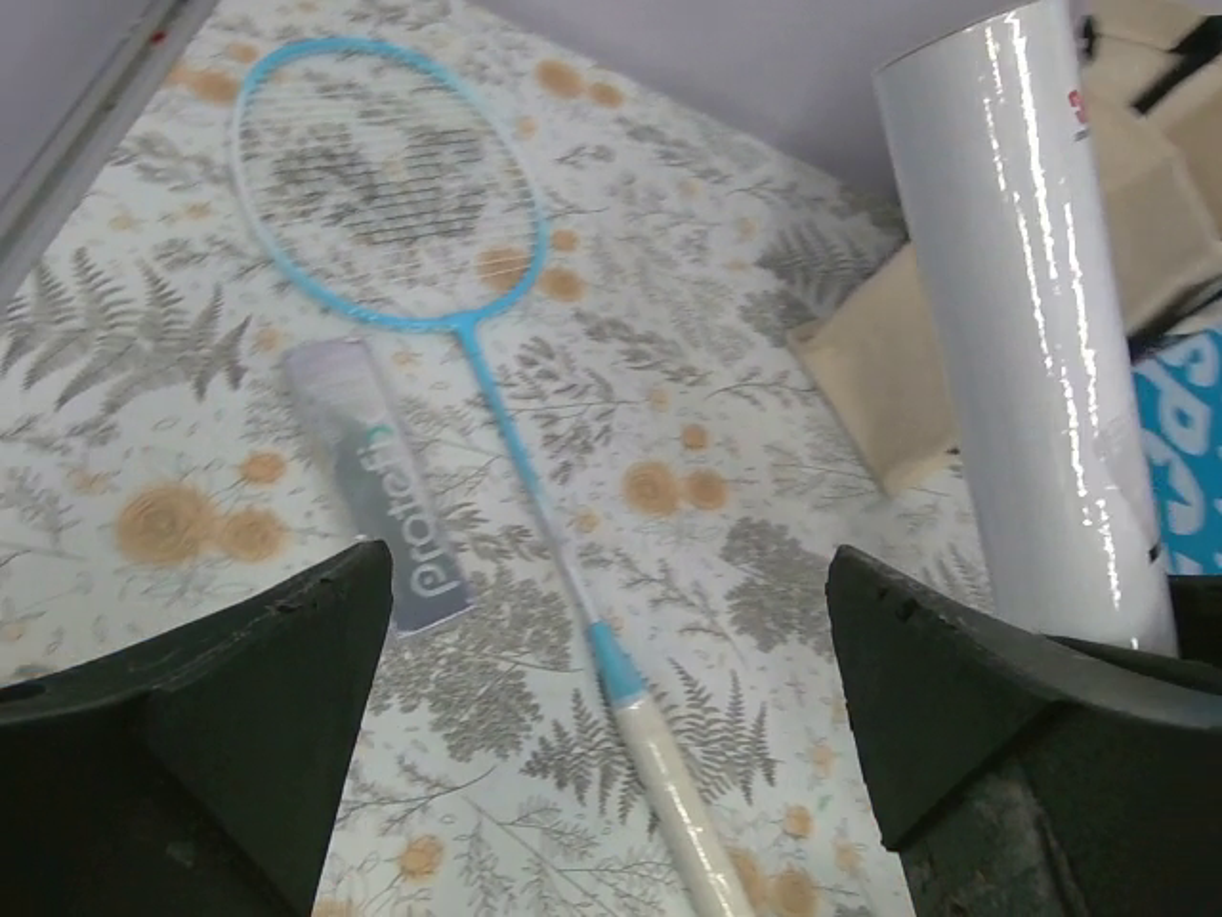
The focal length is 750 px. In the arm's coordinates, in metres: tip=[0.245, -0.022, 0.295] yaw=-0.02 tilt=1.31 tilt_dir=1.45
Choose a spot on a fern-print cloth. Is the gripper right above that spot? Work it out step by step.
Fern-print cloth: at (163, 495)
Going straight down, the gripper lands at: (419, 710)
Offset right in the image ≈ -0.144 m
Offset up in the image ≈ 0.100 m
Image right, in the arm's axes = (cos(yaw), sin(yaw)) = (cos(-0.02), sin(-0.02)) = (1.000, -0.020)
Image up, in the arm's axes = (-sin(yaw), cos(yaw)) = (0.020, 1.000)
Move = offset right × image right + offset up × image up = -0.144 × (1.000, -0.020) + 0.100 × (0.020, 1.000) = (-0.142, 0.103) m
New position = tip + move = (0.245, -0.022) + (-0.142, 0.103) = (0.103, 0.081) m
Distance to move = √((-0.142)² + 0.103²) = 0.175 m
Lined up (within 0.02 m)? 0.175 ≥ 0.02, so no
